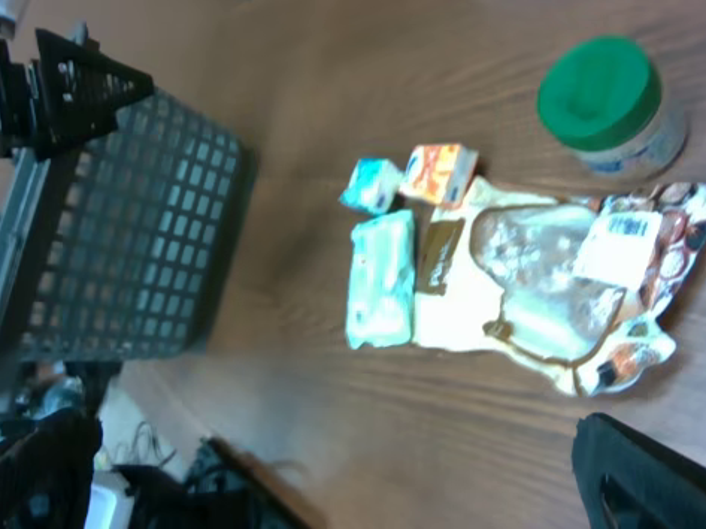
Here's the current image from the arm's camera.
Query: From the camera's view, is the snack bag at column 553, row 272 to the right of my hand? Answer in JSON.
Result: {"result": true}
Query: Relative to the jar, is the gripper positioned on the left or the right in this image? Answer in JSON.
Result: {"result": "left"}
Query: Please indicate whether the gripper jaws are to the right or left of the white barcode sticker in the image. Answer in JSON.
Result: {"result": "left"}
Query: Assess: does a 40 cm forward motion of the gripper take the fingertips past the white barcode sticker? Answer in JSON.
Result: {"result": true}
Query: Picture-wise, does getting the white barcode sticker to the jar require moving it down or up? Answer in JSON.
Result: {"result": "up"}
